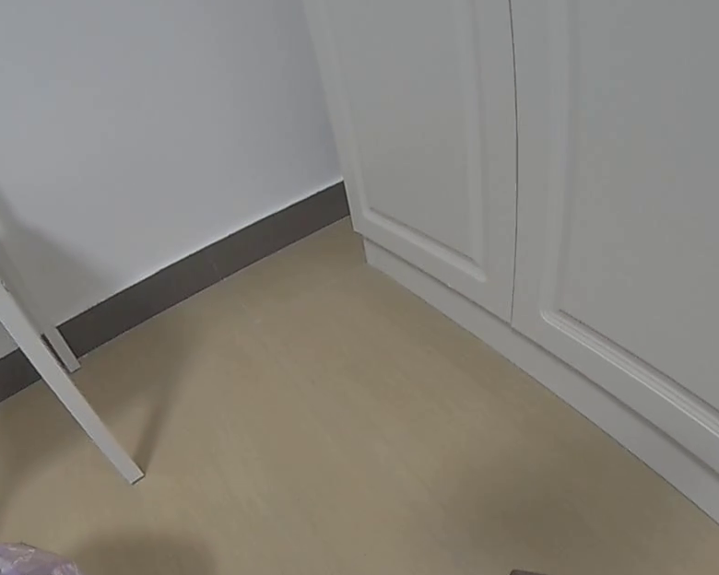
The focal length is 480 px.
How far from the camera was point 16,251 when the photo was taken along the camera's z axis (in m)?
0.753

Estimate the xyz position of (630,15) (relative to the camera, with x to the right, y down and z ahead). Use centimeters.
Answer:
(22.1, -21.9, 34.2)

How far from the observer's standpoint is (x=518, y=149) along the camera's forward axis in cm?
51.9

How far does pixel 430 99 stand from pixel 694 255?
0.355 meters

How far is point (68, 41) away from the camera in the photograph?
2.224 ft

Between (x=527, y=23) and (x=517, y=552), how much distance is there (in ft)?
1.803

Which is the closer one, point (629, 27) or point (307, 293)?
point (629, 27)

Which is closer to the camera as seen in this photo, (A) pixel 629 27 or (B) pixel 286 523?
(A) pixel 629 27

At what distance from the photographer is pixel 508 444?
0.614 m

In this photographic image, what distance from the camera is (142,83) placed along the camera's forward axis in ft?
2.579

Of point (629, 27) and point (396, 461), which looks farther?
point (396, 461)

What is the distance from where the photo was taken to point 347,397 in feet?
2.358

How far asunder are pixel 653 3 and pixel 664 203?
16.6cm

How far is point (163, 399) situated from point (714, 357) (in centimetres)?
78.2

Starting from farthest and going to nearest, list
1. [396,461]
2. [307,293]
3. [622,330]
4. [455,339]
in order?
[307,293] > [455,339] > [396,461] > [622,330]

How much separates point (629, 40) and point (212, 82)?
0.738m

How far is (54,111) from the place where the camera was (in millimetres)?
710

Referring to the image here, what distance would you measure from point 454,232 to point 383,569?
1.490 feet

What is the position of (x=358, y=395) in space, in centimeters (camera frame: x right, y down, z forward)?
(0.0, 16.4, 72.0)

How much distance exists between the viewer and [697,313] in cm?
41.1

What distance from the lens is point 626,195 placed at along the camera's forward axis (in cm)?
43.1

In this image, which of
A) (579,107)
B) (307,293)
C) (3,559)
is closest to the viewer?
(3,559)

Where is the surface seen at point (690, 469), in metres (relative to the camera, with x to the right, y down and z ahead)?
(0.396, 0.197, 0.486)
